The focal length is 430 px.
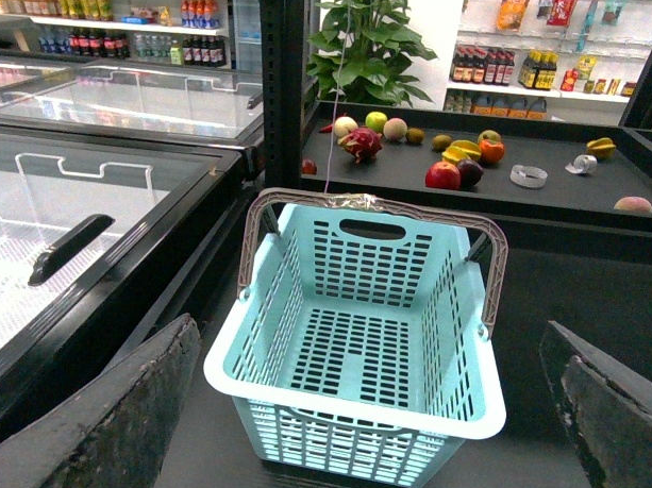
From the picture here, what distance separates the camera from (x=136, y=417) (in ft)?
0.249

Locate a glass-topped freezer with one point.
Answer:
(81, 201)

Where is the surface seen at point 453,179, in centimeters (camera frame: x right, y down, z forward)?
(35.8, -18.2, 119.4)

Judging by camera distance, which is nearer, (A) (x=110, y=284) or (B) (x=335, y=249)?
(A) (x=110, y=284)

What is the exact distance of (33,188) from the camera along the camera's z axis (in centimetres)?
103.6

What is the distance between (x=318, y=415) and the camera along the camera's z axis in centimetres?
44.2

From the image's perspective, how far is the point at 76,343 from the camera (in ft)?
1.607

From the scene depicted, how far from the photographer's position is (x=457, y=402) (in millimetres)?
467

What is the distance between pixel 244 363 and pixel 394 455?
0.624 feet

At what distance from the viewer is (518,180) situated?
4.345 feet

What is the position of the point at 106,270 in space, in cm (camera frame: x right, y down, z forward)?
(-30.6, 3.7, 58.9)

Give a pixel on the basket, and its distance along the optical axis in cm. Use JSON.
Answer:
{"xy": [357, 331], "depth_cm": 74.1}

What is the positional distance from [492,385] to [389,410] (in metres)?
0.111

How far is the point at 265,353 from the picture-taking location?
0.561 metres

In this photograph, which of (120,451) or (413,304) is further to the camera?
(413,304)

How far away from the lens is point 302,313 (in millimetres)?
774

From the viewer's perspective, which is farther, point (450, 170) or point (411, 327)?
point (450, 170)

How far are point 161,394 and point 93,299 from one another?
0.528 m

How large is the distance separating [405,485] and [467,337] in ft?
0.629
